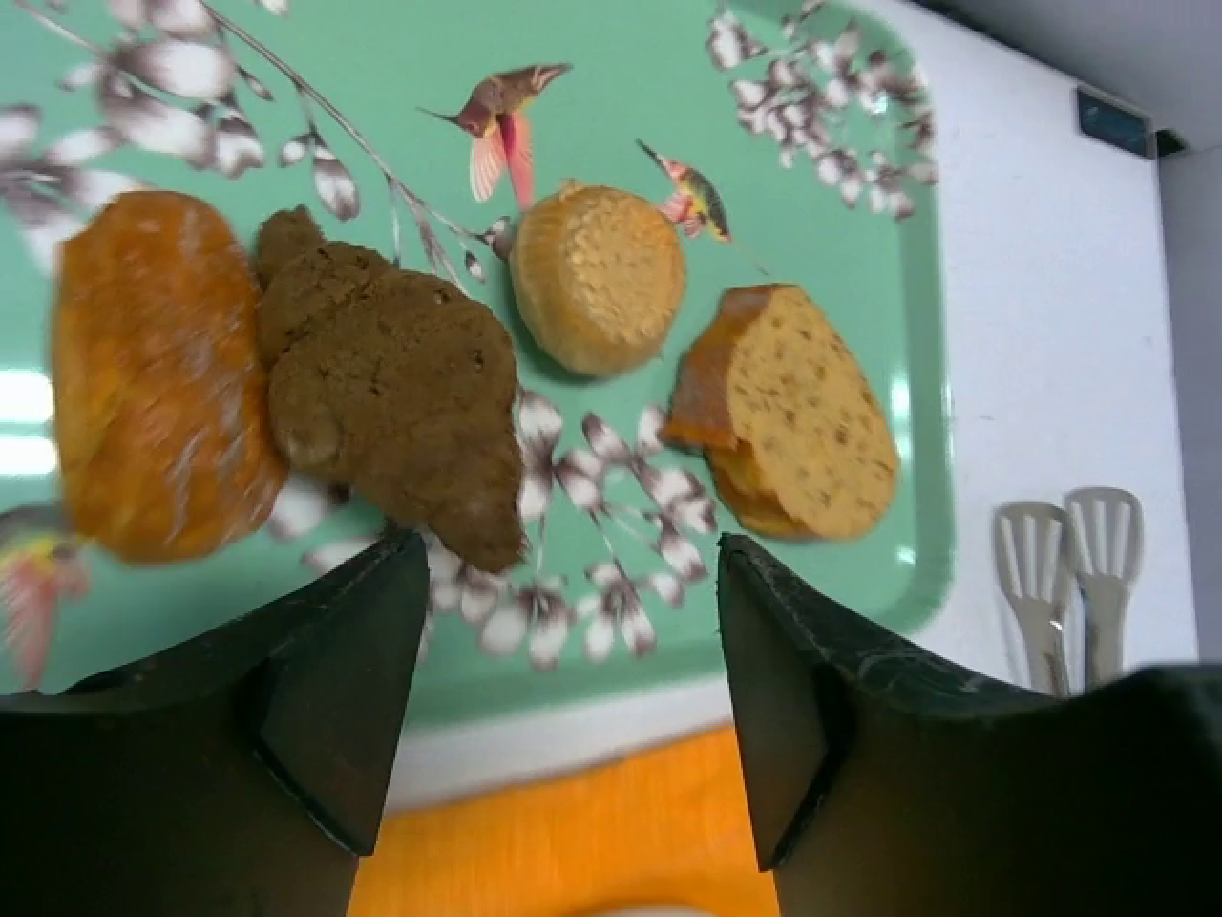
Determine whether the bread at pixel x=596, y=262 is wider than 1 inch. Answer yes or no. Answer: yes
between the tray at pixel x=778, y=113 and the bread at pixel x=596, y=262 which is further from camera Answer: tray
